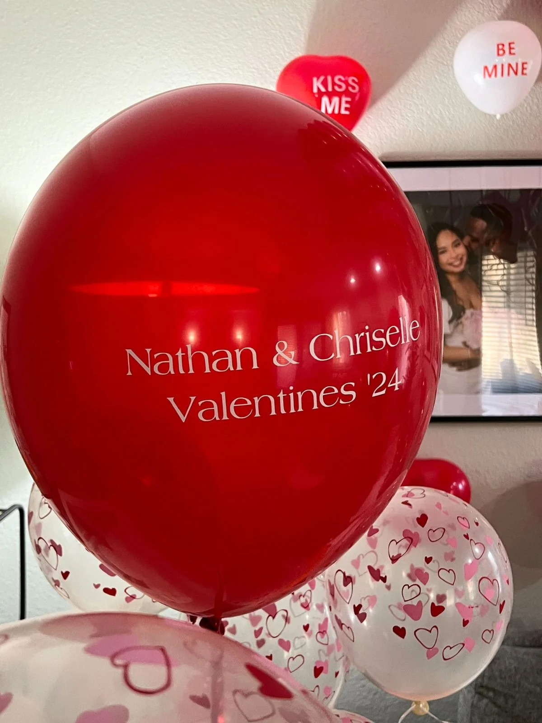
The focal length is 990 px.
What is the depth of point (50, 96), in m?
2.166
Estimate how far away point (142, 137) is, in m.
1.079
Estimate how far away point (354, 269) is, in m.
1.051
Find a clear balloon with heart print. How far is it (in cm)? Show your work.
Pixel: (422, 596)
Edges: (404, 697), (441, 491)
Size in the image = sqrt((441 - 404)**2 + (697 - 491)**2) = 209 px
Actual size ~ 31.3 cm
Depth = focal length * actual size / size in the image = 990 * 31.3 / 209 = 148.3 cm
